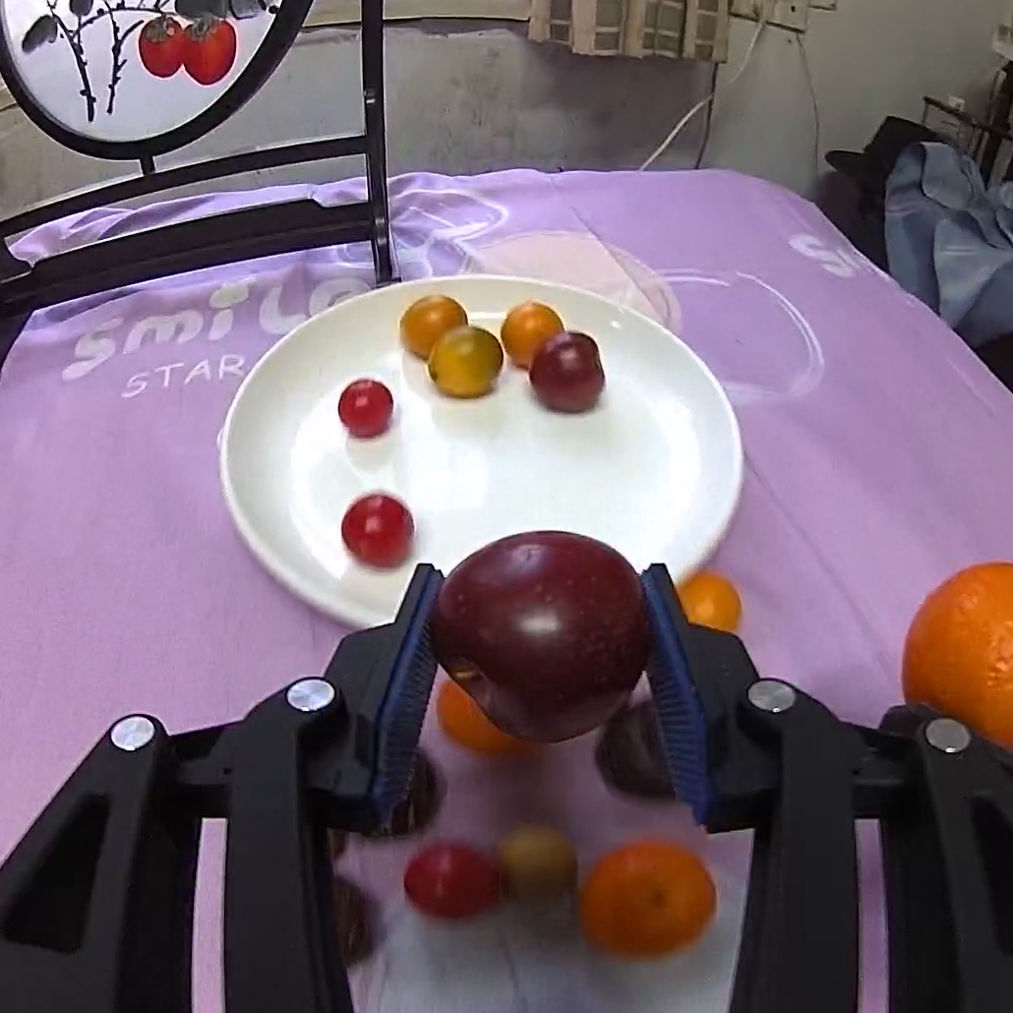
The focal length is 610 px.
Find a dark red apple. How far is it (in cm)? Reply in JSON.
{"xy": [542, 635], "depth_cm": 9.2}
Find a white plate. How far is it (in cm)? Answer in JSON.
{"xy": [646, 495], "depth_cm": 29.5}
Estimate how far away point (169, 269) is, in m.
0.39
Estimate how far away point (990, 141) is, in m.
1.04
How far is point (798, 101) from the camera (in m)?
1.07
